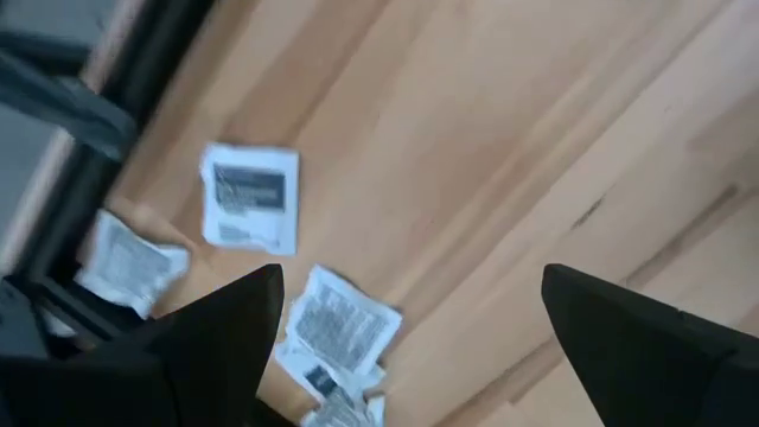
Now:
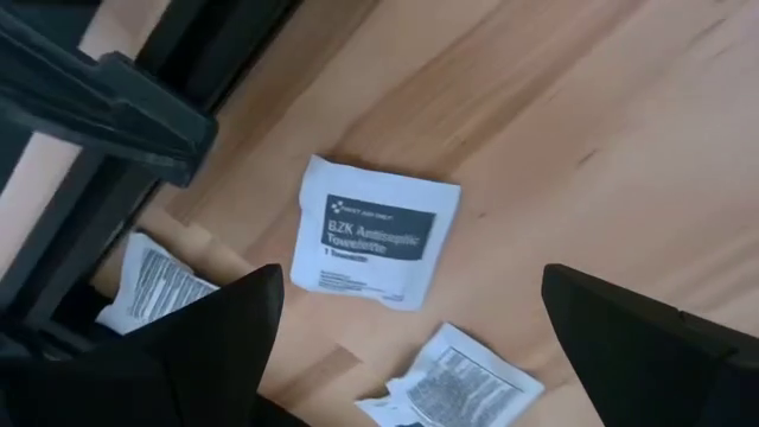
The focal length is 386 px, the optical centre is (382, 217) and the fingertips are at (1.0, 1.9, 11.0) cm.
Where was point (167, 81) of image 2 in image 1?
[112, 100]
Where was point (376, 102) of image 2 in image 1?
[240, 102]
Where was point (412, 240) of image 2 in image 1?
[272, 195]
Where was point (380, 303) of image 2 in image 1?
[266, 250]
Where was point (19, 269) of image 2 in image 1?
[27, 248]
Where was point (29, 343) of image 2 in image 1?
[29, 295]
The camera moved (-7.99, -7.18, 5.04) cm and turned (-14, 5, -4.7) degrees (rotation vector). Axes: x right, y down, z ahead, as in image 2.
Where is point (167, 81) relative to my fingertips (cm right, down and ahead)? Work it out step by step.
Match in image 1: (112, 100)
Lens distortion: small
With the camera's turn undone = (112, 100) rotated by (14, -5, 4.7) degrees = (35, -57)
Disparity in y = -57 − 81 = -138 px
Pixels from centre = -57 − 217 = -274 px
Depth = (focal length × move down − pixels from centre × move ahead) ÷ disparity = (386 × (-7.18) − (-274) × 5.04) ÷ (-138) = (-2771.48 − (-1380.96)) ÷ (-138) = -1390.52 ÷ (-138) = 10.1 cm
Right of the camera = (x − centre x) × depth ÷ focal length = (167 − 382) × 10.1 ÷ 386 = -5.6 cm
Down from the camera = (y − centre y) × depth ÷ focal length = (81 − 217) × 10.1 ÷ 386 = -3.6 cm
From the fingertips = (right, down, depth) − fingertips = (-5.6, -3.6, 10.1) − (1.0, 1.9, 11.0) = (-6.6, -5.5, -0.9) cm
Between the fingers? no
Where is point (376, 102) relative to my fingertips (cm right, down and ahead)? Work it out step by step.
Match in image 1: (240, 102)
Lens distortion: small
With the camera's turn undone = (240, 102) rotated by (14, -5, 4.7) degrees = (196, -34)
Disparity in x = 196 − 376 = -180 px
Pixels from centre = 196 − 382 = -186 px
Depth = (focal length × move right − pixels from centre × move ahead) ÷ disparity = (386 × (-7.99) − (-186) × 5.04) ÷ (-180) = (-3084.14 − (-937.44)) ÷ (-180) = -2146.7 ÷ (-180) = 11.9 cm
Right of the camera = (x − centre x) × depth ÷ focal length = (376 − 382) × 11.9 ÷ 386 = -0.2 cm
Down from the camera = (y − centre y) × depth ÷ focal length = (102 − 217) × 11.9 ÷ 386 = -3.5 cm
From the fingertips = (right, down, depth) − fingertips = (-0.2, -3.5, 11.9) − (1.0, 1.9, 11.0) = (-1.2, -5.4, 0.9) cm
Between the fingers? no
